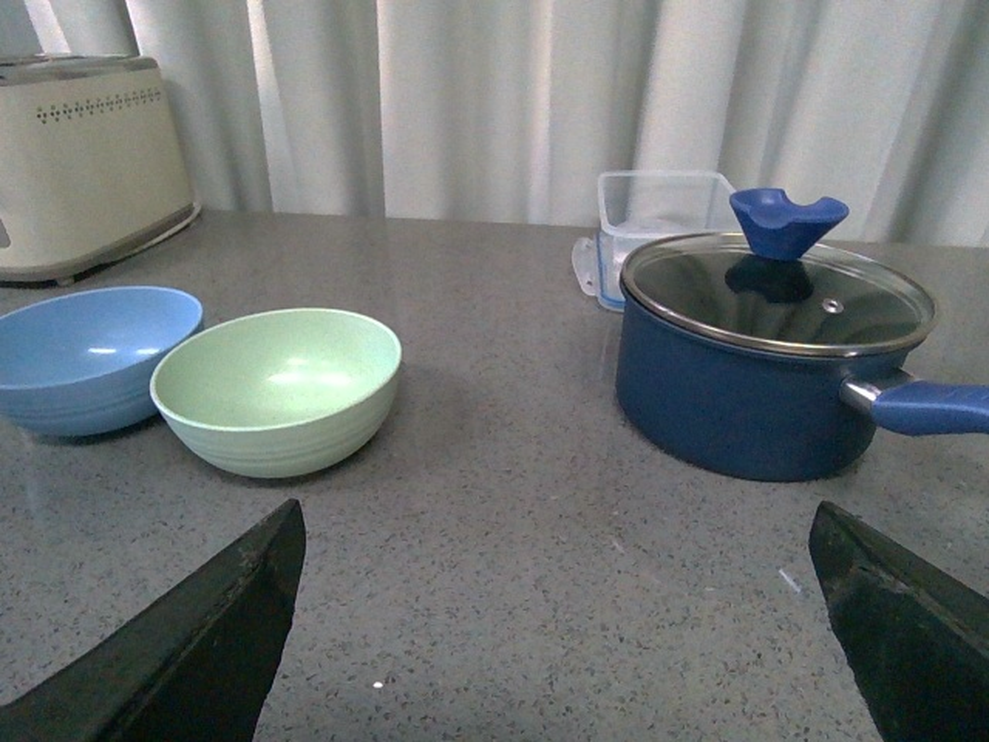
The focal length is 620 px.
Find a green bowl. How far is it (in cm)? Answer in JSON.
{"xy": [269, 394], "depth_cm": 40.4}
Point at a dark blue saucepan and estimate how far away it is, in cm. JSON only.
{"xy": [761, 362], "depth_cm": 30.7}
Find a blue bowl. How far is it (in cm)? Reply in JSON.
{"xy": [81, 354], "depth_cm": 43.0}
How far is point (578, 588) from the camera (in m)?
0.284
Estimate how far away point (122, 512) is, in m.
0.326
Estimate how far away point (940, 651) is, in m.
0.074
